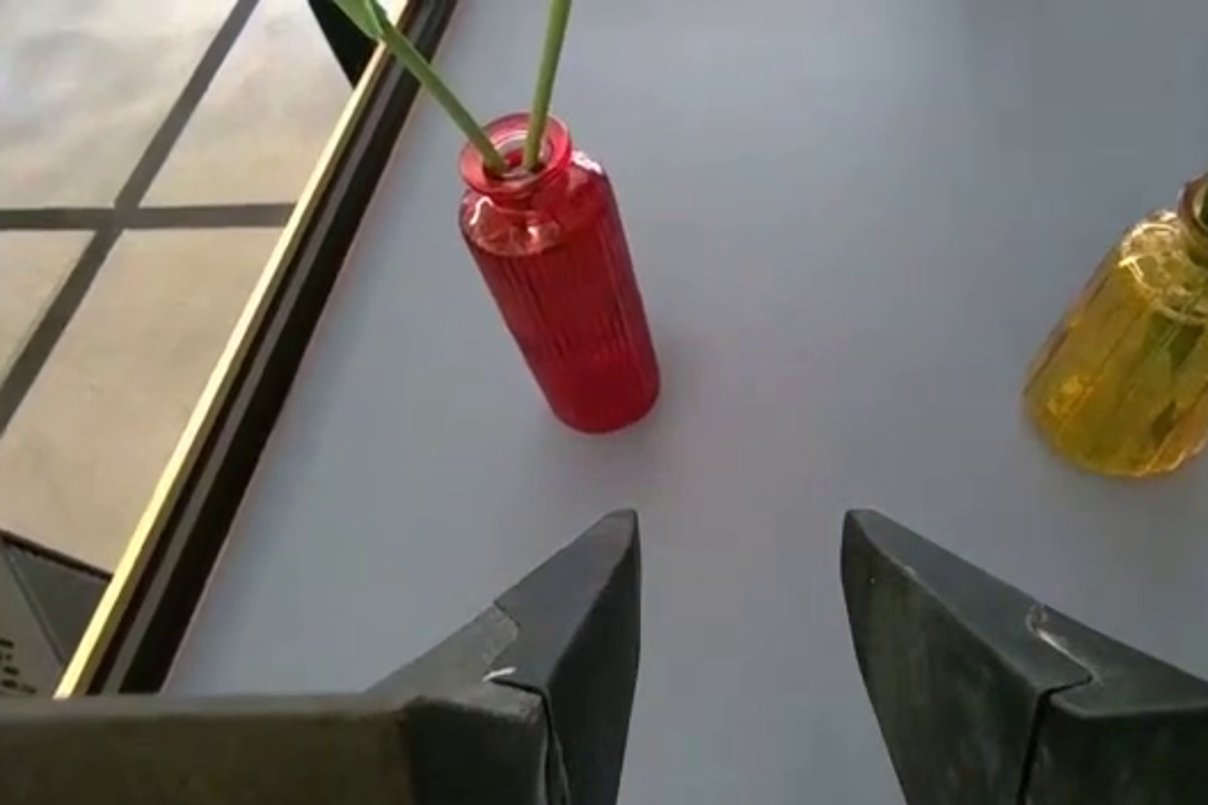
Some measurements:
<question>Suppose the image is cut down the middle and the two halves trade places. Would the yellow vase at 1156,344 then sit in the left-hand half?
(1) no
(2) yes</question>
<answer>2</answer>
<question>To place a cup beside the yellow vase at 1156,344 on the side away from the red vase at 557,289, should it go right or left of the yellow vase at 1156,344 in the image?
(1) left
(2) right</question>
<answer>2</answer>
